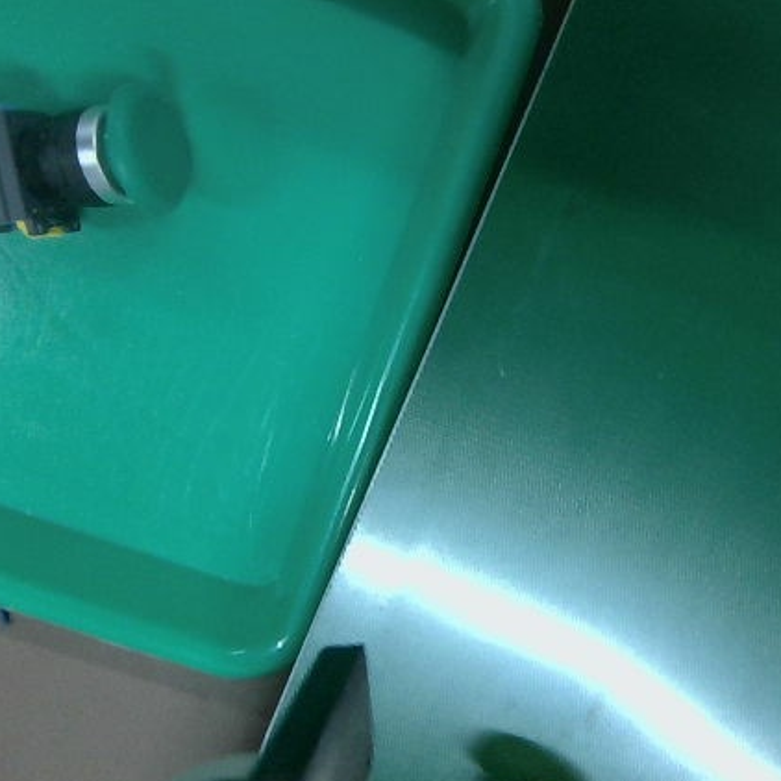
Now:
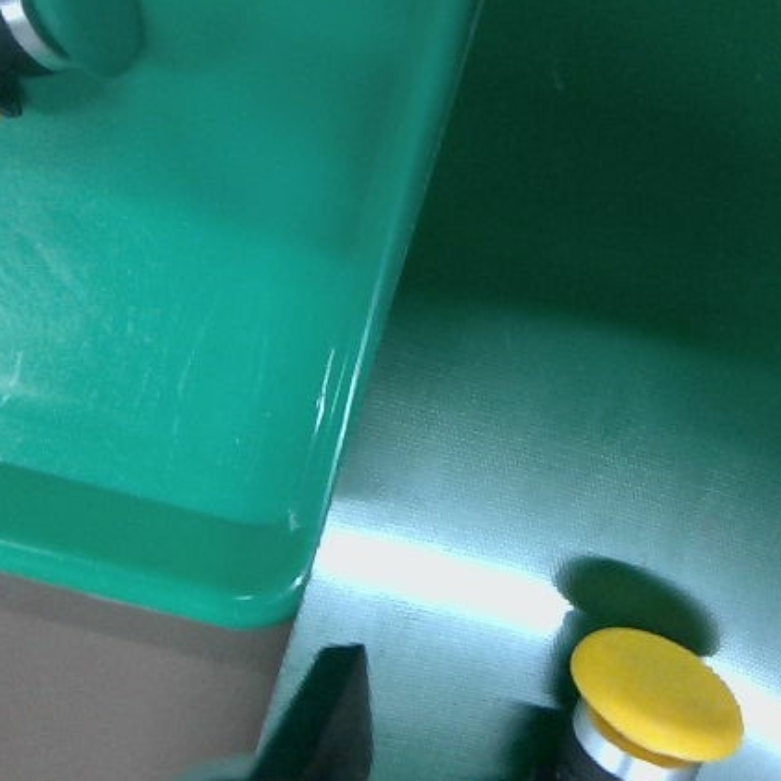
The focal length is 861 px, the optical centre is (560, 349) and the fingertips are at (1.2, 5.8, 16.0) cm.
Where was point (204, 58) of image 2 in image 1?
[241, 194]
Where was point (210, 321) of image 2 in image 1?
[225, 410]
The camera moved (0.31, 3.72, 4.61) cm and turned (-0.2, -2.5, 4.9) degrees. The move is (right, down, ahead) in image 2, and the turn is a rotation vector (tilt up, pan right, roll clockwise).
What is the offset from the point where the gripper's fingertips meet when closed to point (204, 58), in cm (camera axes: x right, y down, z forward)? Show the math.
In image 1: (241, 194)
Lens distortion: small
Without the rotation = (241, 194) rotated by (0.2, 2.5, -4.9) degrees = (271, 219)
Disparity in y = 219 - 58 = 161 px
Pixels from centre = 219 - 349 = -130 px
Depth = (focal length · move down - pixels from centre · move ahead) / disparity = (861 · 3.72 - (-130) · 4.61) / 161 = (3202.92 - (-599.3)) / 161 = 3802.22 / 161 = 23.6 cm
Right of the camera = (x - centre x) · depth / focal length = (204 - 560) · 23.6 / 861 = -9.8 cm
Down from the camera = (y - centre y) · depth / focal length = (58 - 349) · 23.6 / 861 = -8.0 cm
From the fingertips = (right, down, depth) - fingertips = (-9.8, -8.0, 23.6) - (1.2, 5.8, 16.0) = (-11.0, -13.8, 7.6) cm
Is that point where the fingertips would close? no
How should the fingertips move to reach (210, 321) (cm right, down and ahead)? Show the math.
In image 1: (225, 410)
Lens distortion: small
Without the rotation = (225, 410) rotated by (0.2, 2.5, -4.9) degrees = (274, 432)
Disparity in y = 432 - 321 = 111 px
Pixels from centre = 432 - 349 = 83 px
Depth = (focal length · move down - pixels from centre · move ahead) / disparity = (861 · 3.72 - 83 · 4.61) / 111 = (3202.92 - 382.63) / 111 = 2820.29 / 111 = 25.4 cm
Right of the camera = (x - centre x) · depth / focal length = (210 - 560) · 25.4 / 861 = -10.3 cm
Down from the camera = (y - centre y) · depth / focal length = (321 - 349) · 25.4 / 861 = -0.8 cm
From the fingertips = (right, down, depth) - fingertips = (-10.3, -0.8, 25.4) - (1.2, 5.8, 16.0) = (-11.5, -6.6, 9.4) cm
Is that point where the fingertips would close? no
